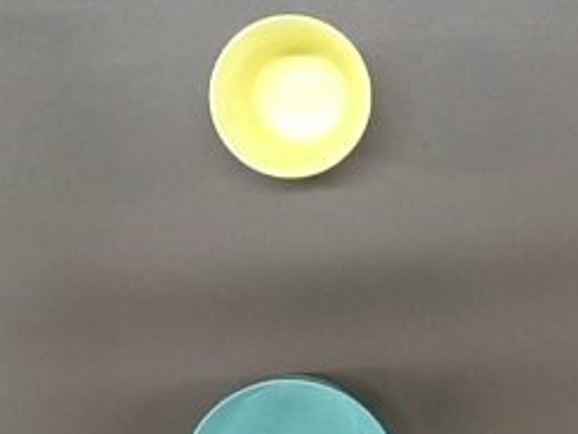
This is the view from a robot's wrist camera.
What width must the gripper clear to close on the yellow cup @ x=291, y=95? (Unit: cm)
8.3 centimeters
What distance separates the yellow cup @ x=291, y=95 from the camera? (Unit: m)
0.509 meters
